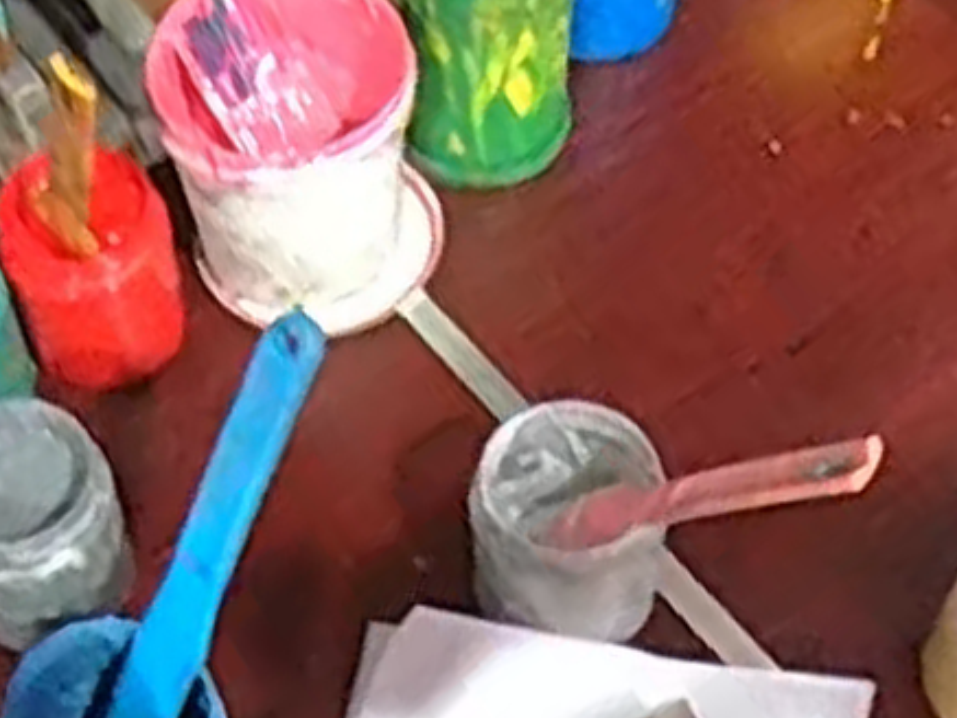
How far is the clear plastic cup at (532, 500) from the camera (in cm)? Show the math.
Opposite edges: (570, 398), (569, 635)
True size ≈ 10.5 cm
Size in pixels = sqrt((570 - 569)^2 + (635 - 398)^2) = 237 px
Focal length ≈ 1710 px
Distance from the camera = focal length * true size / size in pixels = 1710 * 10.5 / 237 = 75.8 cm
